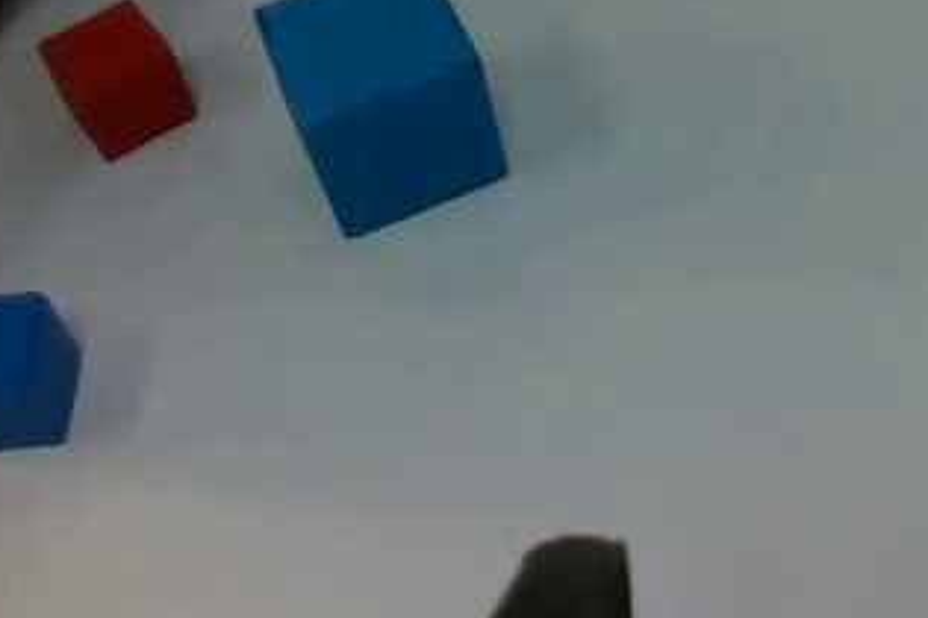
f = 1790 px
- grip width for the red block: 3.1 cm
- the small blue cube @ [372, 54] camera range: 47.3 cm
